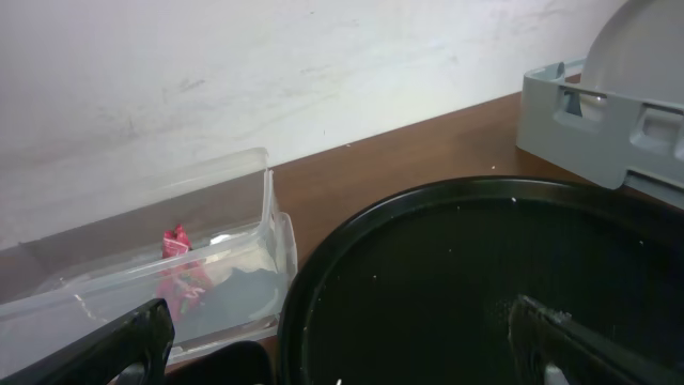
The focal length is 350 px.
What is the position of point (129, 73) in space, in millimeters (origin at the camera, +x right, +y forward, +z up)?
(-316, 509, 178)

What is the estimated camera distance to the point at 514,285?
0.989ft

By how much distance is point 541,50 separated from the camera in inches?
26.65

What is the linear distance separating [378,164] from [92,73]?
442mm

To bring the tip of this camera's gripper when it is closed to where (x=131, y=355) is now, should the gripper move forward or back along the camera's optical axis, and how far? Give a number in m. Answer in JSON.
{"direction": "back", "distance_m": 0.018}

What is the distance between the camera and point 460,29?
61.5cm

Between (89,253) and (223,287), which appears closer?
(223,287)

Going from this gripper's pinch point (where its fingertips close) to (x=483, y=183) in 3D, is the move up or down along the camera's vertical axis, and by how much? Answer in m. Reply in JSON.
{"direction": "up", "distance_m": 0.046}

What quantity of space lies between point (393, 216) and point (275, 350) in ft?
0.673

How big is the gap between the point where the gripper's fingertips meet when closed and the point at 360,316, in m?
0.224

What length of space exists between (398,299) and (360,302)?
0.113 feet

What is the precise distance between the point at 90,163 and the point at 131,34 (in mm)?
212

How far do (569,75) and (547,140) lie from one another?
120mm

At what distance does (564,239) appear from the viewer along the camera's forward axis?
333mm

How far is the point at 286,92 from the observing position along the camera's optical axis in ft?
1.909

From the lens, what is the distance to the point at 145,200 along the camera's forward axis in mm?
417

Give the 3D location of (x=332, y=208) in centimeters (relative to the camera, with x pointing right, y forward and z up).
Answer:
(-1.4, 47.4, -2.0)

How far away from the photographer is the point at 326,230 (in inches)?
17.07

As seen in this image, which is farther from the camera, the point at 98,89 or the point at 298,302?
the point at 98,89

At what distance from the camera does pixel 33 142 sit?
1.683 feet

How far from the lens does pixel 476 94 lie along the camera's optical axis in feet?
2.233

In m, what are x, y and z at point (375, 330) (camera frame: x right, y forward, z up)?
(0.027, 0.290, -0.115)

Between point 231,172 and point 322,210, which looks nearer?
point 231,172

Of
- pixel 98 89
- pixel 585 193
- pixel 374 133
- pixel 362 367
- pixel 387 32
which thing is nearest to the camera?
pixel 362 367

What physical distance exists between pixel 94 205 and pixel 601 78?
751mm

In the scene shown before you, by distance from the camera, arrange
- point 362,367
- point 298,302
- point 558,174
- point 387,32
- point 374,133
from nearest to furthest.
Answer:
point 362,367
point 298,302
point 558,174
point 387,32
point 374,133

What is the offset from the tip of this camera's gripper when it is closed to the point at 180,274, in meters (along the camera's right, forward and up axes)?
(-0.122, 0.166, -0.028)
